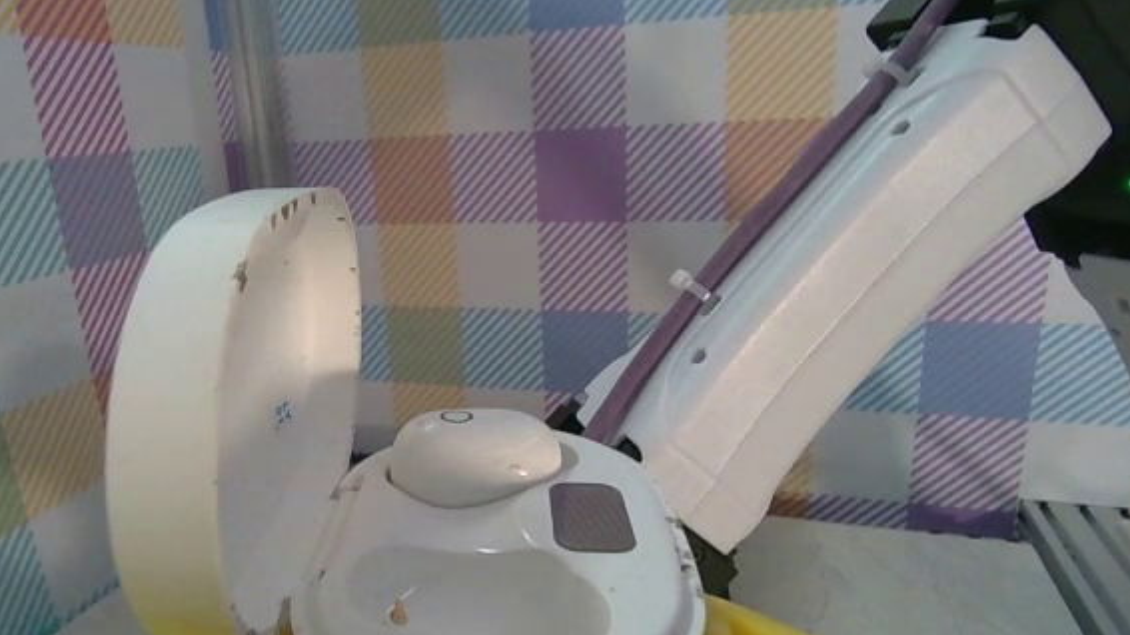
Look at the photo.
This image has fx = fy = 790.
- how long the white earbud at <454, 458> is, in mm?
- Probably 19 mm.
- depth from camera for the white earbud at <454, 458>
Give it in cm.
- Its depth is about 8.5 cm.
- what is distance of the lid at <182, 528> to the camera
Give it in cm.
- Around 5.6 cm.
